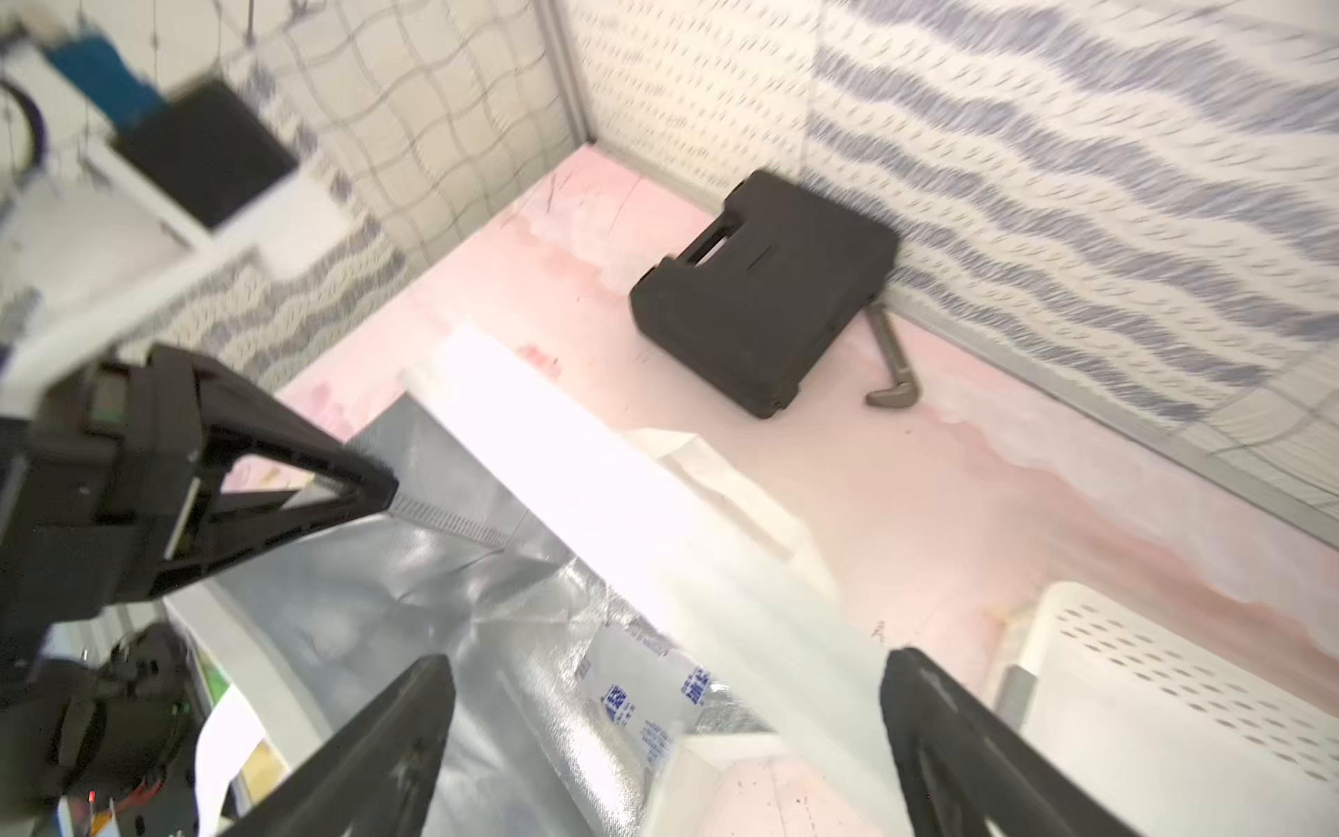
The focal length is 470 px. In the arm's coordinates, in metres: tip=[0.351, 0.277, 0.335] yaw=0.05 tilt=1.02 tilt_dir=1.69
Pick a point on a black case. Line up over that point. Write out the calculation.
Black case: pixel (750, 312)
Spot straight below the gripper: (707, 708)
Error right in the image ≈ 0.055 m
Error up in the image ≈ 0.308 m
Image right, in the arm's axes = (cos(yaw), sin(yaw)) = (cos(0.05), sin(0.05)) = (0.999, 0.050)
Image up, in the arm's axes = (-sin(yaw), cos(yaw)) = (-0.050, 0.999)
Move = error right × image right + error up × image up = 0.055 × (0.999, 0.050) + 0.308 × (-0.050, 0.999) = (0.040, 0.310) m
New position = tip + move = (0.351, 0.277) + (0.040, 0.310) = (0.391, 0.587) m
Distance to move = √(0.040² + 0.310²) = 0.313 m
Lined up before the move (within 0.02 m)? 0.313 ≥ 0.02, so no
